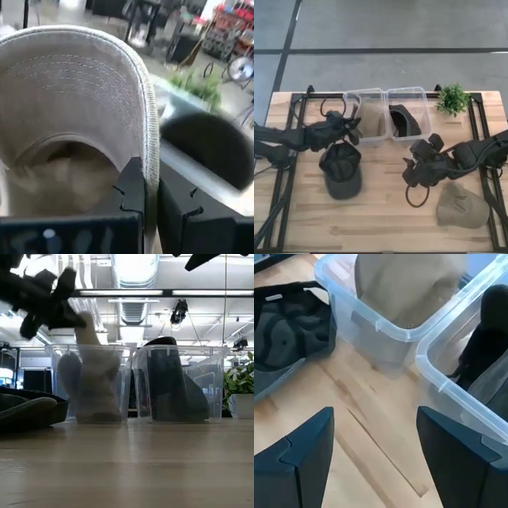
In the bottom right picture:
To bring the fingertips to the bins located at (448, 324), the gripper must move 0.095 meters right, 0.024 meters up and 0.180 meters forward.
